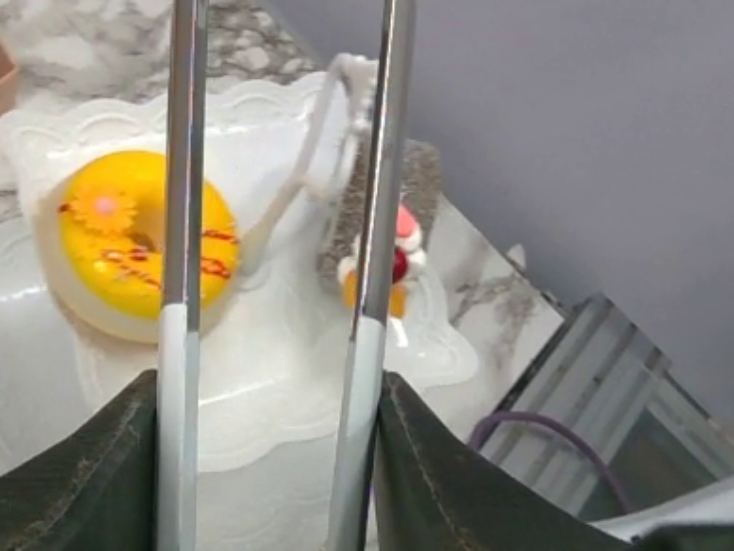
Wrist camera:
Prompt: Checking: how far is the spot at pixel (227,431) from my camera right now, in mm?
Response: I'd estimate 271 mm.

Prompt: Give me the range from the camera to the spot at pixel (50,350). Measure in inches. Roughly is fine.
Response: Approximately 15 in.

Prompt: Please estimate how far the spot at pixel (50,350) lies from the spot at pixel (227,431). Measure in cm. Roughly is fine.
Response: Somewhere around 15 cm.

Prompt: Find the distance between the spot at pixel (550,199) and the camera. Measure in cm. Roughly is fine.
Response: Estimated at 70 cm.

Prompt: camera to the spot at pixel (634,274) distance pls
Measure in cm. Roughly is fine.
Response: Close to 70 cm.

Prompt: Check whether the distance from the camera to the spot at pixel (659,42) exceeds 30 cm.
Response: Yes.

